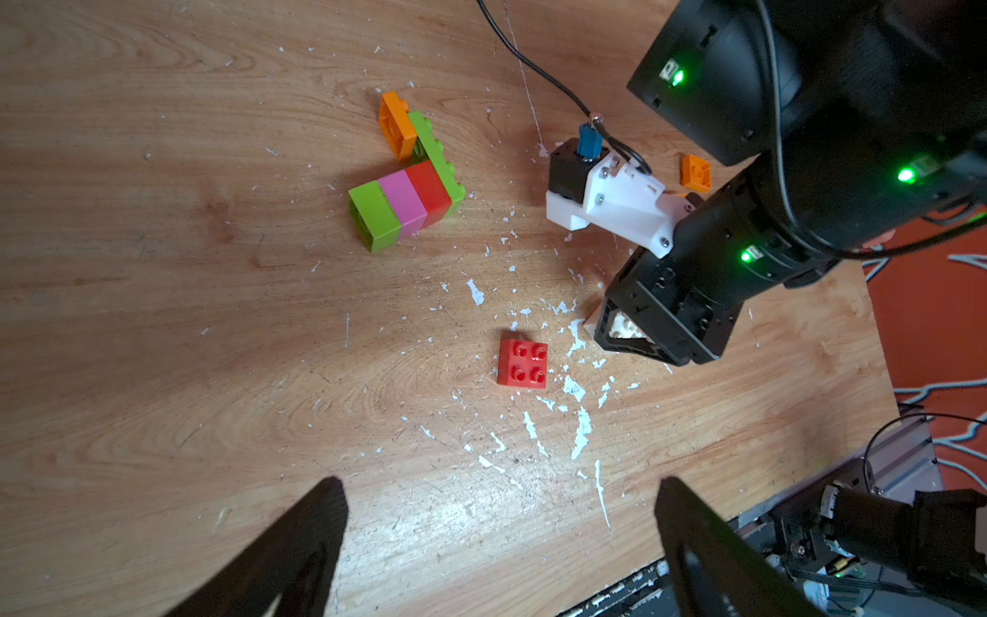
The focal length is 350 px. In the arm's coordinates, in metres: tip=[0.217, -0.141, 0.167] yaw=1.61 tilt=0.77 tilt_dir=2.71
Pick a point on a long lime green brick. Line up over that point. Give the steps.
Long lime green brick: pixel (430, 148)
Spot straight below the gripper: (406, 422)
Error right in the picture ≈ 0.002 m
Error up in the picture ≈ 0.171 m
Picture right, in the arm's axes = (cos(yaw), sin(yaw)) = (cos(1.61), sin(1.61)) = (-0.039, 0.999)
Picture up, in the arm's axes = (-sin(yaw), cos(yaw)) = (-0.999, -0.039)
Move = error right × picture right + error up × picture up = 0.002 × (-0.039, 0.999) + 0.171 × (-0.999, -0.039) = (-0.171, -0.005) m
New position = tip + move = (0.217, -0.141) + (-0.171, -0.005) = (0.046, -0.146) m
Distance to move = √((-0.171)² + (-0.005)²) = 0.171 m
Lined up already (within 0.02 m)? 0.171 ≥ 0.02, so no
